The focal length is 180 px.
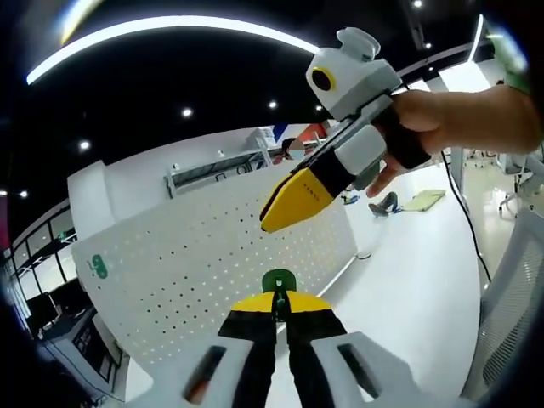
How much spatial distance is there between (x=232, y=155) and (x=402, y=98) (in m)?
2.58

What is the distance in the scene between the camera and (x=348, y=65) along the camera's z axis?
0.329 ft

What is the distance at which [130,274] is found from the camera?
222 millimetres

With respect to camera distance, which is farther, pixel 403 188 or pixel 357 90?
pixel 403 188

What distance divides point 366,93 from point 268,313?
0.17 meters

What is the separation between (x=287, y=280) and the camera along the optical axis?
0.12m

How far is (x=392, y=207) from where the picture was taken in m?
0.80

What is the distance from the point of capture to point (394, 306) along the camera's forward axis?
27.1 centimetres

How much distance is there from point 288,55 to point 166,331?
3.23 m

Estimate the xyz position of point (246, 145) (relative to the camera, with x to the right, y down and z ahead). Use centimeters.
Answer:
(-58.7, -119.0, 326.7)

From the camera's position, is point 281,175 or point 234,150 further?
point 234,150

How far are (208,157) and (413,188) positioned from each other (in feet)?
9.53

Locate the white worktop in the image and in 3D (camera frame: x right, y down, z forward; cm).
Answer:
(408, 272), at (33.2, 16.3, 34.1)

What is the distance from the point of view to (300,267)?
0.43 meters

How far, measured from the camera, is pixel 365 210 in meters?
1.04

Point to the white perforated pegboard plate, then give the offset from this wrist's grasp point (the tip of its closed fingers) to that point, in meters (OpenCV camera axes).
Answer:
(204, 255), offset (-0.133, 0.039, 0.186)

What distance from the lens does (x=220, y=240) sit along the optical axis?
0.33m

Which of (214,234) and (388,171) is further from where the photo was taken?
(214,234)

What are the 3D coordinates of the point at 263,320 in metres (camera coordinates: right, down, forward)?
(-0.007, 0.053, 0.074)
